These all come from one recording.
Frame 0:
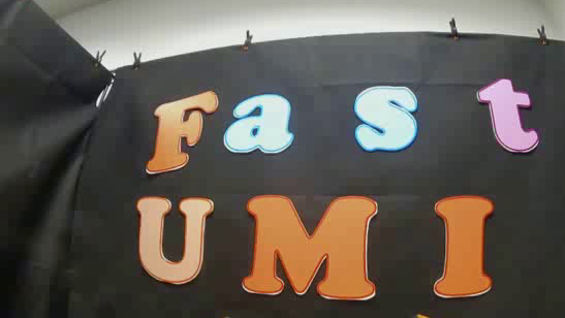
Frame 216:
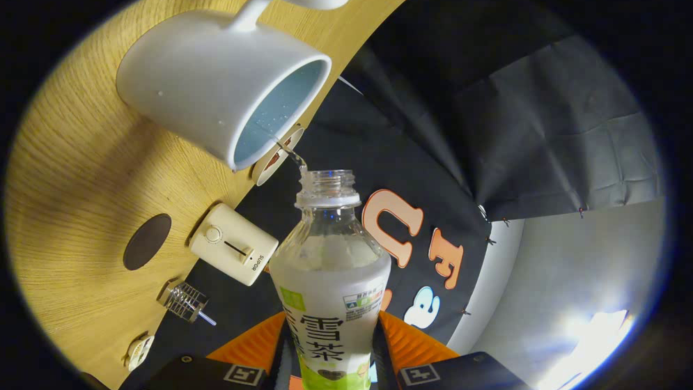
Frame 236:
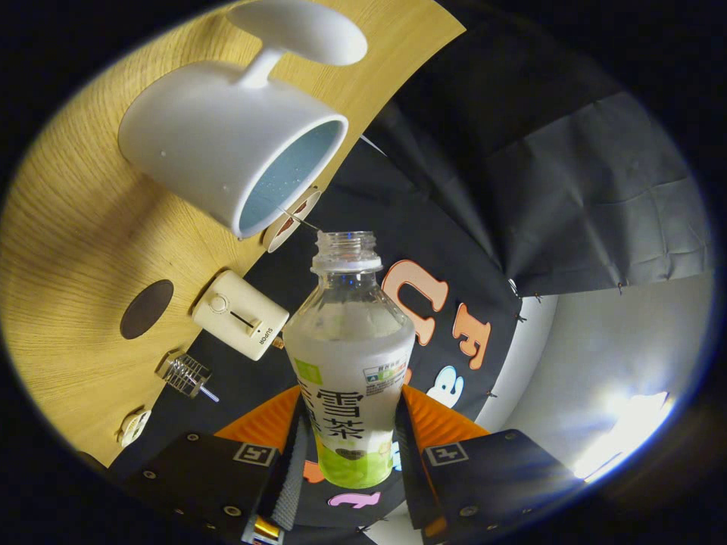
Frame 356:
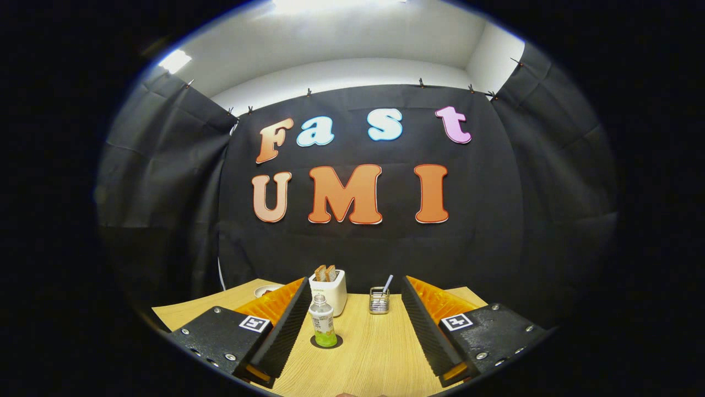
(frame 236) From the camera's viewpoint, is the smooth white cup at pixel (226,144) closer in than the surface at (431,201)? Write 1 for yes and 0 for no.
1
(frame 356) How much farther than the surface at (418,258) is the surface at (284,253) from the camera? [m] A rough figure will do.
0.14 m.
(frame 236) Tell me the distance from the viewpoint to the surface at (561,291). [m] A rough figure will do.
1.19 m.
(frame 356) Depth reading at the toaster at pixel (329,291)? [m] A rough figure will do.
0.50 m.
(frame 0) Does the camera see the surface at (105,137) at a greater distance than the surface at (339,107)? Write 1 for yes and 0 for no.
1
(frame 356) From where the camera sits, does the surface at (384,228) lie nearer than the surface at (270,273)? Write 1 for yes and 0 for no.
1
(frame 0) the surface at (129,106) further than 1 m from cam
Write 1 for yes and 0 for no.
1
